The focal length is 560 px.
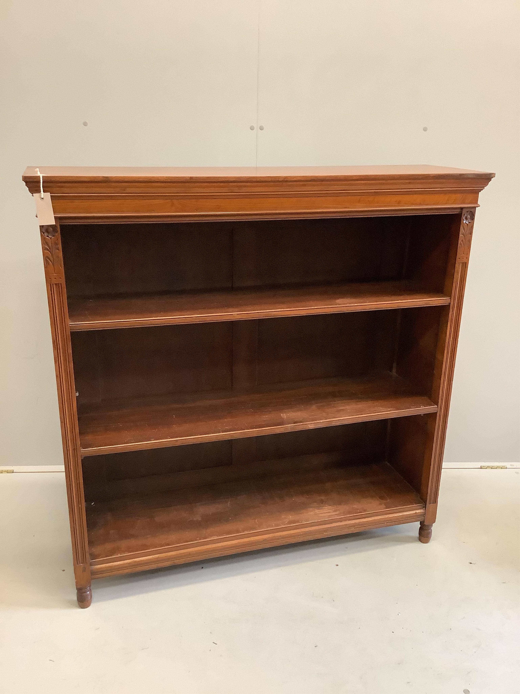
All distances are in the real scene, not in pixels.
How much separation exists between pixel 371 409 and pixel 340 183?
0.81 m

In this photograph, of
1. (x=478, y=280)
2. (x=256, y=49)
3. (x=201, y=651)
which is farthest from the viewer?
(x=478, y=280)

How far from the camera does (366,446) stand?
2465 mm

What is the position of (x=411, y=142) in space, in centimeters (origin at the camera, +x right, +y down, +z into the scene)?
(60, -82, 226)

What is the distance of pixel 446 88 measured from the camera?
2.21 metres

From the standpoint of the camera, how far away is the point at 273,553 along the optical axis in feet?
7.00

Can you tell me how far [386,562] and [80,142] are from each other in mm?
1923

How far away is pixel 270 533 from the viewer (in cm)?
202

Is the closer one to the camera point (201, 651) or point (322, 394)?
point (201, 651)

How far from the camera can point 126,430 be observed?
1857 mm

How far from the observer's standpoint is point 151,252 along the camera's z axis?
1.93 meters

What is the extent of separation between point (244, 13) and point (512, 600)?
226 centimetres

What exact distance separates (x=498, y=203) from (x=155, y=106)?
4.70 ft

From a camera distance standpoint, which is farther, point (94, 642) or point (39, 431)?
point (39, 431)

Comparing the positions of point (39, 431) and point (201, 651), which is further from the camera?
point (39, 431)

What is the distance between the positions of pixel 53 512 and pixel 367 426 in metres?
1.35

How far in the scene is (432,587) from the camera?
198 cm

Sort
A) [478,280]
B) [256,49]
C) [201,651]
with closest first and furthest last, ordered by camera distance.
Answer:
[201,651] → [256,49] → [478,280]

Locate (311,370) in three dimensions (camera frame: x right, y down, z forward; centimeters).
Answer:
(21, 9, 226)

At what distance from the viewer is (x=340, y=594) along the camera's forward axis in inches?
76.1

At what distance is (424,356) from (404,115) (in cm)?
95

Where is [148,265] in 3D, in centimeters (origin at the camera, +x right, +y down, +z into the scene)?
(-38, -28, 194)

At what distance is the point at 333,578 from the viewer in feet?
6.58
